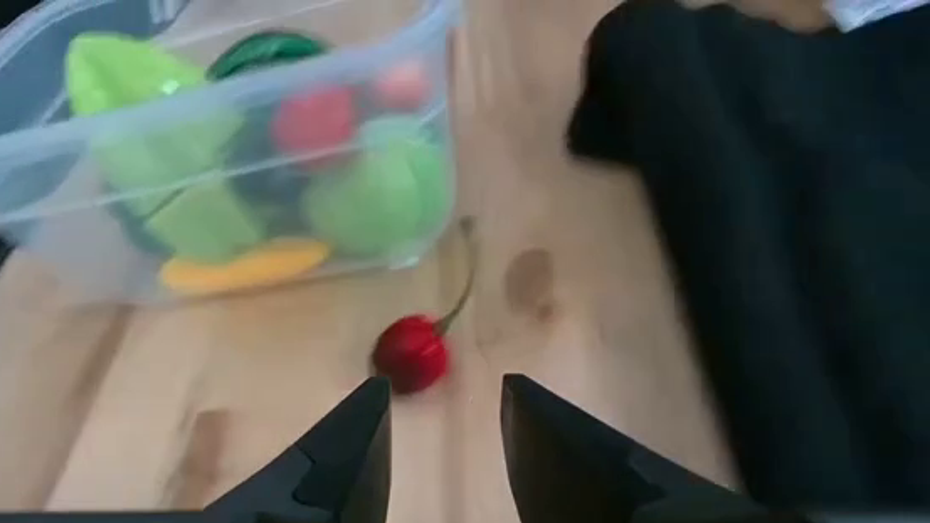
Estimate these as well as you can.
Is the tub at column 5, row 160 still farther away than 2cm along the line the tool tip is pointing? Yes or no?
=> yes
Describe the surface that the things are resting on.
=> They are on a light wooden surface with visible grain and knots.
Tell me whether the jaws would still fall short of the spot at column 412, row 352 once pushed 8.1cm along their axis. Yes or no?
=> no
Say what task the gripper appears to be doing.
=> The gripper seems to be reaching for a small item on the table, perhaps to pick it up.
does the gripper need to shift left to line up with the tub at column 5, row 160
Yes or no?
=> yes
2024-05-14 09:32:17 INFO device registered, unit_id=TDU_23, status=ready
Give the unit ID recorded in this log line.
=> TDU_23
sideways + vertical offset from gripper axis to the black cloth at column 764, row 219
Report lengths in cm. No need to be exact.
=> right 9, then up 2
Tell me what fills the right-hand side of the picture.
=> It is a piece of dark, black-looking cloth.
